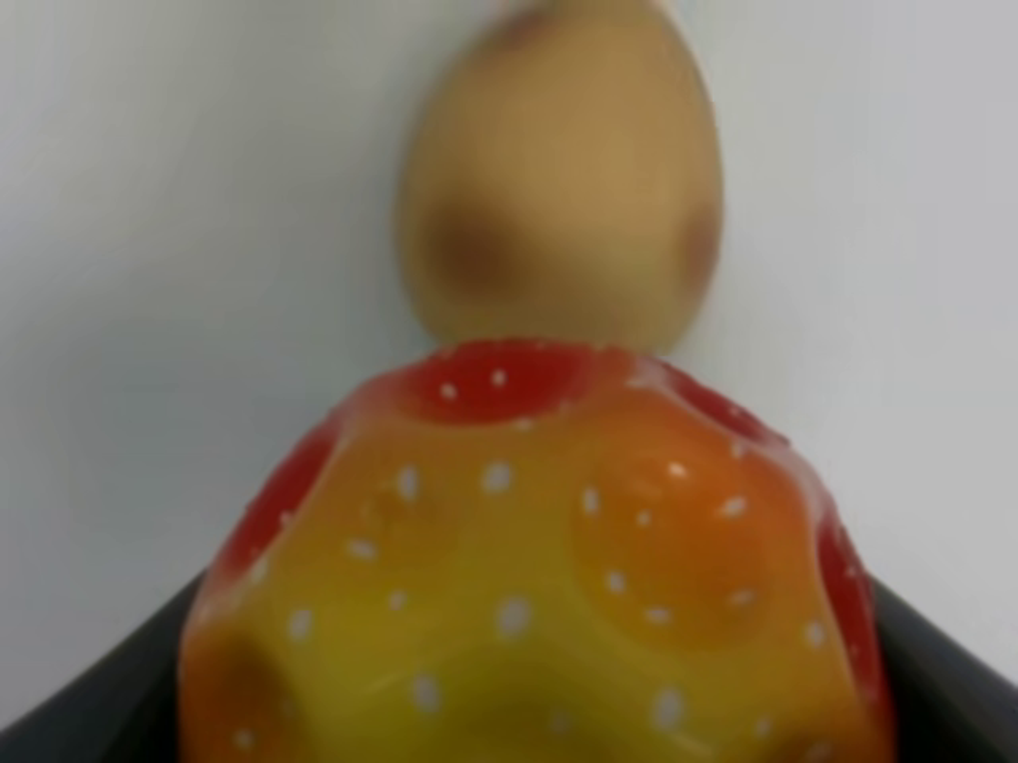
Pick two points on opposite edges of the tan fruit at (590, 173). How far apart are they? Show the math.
Physical size: about 5.7 cm
Edges: (404, 164), (723, 180)
Apparent size = sqrt((723 - 404)^2 + (180 - 164)^2) = 319 px
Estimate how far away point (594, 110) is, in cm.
15.7
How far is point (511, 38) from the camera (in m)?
0.165
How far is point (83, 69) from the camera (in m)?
0.215
